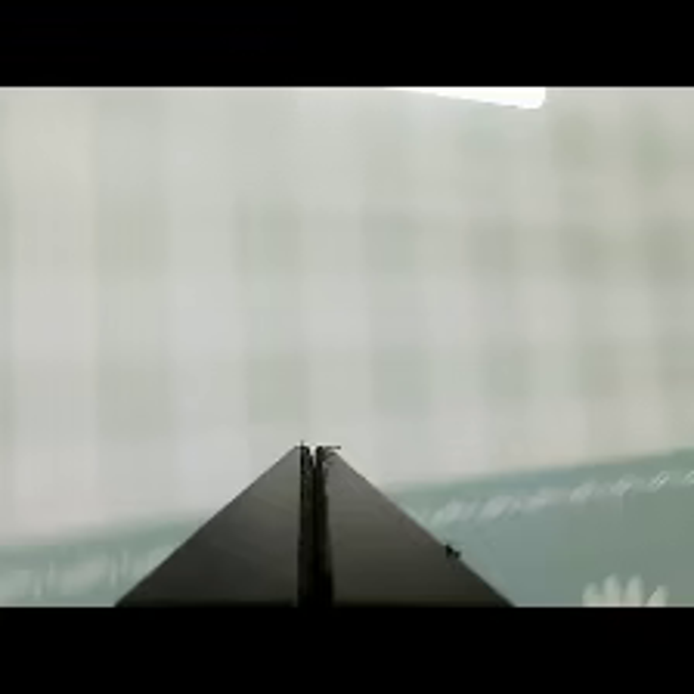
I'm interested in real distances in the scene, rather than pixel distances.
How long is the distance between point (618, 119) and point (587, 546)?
32.1cm

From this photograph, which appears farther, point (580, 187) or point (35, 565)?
point (580, 187)

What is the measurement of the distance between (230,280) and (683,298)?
35.5 cm

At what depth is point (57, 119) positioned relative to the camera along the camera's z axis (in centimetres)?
38.2

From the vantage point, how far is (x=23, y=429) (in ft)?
1.176

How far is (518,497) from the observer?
18.47 inches

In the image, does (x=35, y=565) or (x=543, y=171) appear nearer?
(x=35, y=565)

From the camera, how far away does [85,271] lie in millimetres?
380

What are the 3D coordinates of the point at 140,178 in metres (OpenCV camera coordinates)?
(-0.097, -0.097, 0.397)

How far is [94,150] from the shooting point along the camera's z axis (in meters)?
0.388

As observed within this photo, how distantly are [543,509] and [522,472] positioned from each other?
0.028 metres

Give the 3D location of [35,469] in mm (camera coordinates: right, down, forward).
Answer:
(-138, 53, 358)

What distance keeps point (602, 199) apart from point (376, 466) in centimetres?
27.4

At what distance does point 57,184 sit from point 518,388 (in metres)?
0.303

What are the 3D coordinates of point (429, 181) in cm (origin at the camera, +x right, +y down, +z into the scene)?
(6.8, -11.5, 47.9)

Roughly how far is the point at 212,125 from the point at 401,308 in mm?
154

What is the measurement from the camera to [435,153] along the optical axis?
484 mm

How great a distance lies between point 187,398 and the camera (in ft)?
1.291

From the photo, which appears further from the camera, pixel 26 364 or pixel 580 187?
pixel 580 187

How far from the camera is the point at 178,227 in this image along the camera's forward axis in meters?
0.403

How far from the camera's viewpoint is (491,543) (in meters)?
0.455
